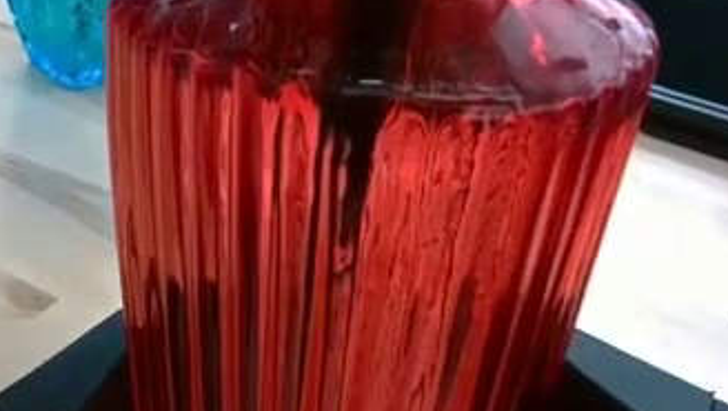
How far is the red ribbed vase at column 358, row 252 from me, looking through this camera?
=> In camera coordinates, the red ribbed vase at column 358, row 252 has a depth of 62 mm.
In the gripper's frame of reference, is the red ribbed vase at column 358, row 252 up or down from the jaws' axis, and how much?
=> To line the gripper up with the red ribbed vase at column 358, row 252 in its own frame, it must move 32 mm up.
